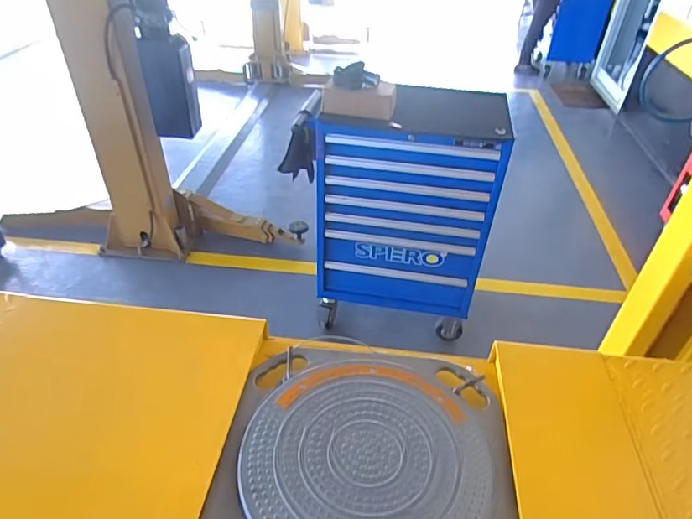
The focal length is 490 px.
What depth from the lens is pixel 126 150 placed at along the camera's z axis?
103.48 inches

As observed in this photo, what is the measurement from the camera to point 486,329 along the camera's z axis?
211.3 cm

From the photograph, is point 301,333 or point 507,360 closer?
point 507,360

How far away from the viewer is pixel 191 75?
246.3 centimetres

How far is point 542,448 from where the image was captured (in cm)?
68.5

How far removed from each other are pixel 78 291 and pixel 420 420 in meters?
2.401

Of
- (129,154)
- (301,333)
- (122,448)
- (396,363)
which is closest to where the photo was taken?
(122,448)

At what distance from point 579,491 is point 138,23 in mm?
2517

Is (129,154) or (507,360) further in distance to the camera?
(129,154)

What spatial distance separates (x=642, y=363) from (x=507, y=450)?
0.993 ft

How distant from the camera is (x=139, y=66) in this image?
7.991 feet

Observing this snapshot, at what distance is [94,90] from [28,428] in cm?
228.2

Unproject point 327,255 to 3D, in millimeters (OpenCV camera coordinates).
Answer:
(-82, -8, 2133)

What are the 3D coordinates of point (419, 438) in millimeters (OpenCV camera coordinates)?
(101, 247, 647)

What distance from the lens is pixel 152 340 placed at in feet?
2.596

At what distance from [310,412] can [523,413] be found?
327 millimetres

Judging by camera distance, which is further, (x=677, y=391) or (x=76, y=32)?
(x=76, y=32)

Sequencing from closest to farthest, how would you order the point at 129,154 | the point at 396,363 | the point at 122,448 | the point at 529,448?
the point at 122,448 < the point at 529,448 < the point at 396,363 < the point at 129,154

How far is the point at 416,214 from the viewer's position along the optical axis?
78.38 inches

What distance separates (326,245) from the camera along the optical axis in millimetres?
2096

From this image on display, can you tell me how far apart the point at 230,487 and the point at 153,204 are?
8.023ft

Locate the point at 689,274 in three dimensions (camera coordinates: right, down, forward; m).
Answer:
(0.866, 0.045, 1.248)

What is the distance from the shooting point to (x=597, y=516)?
0.600 metres
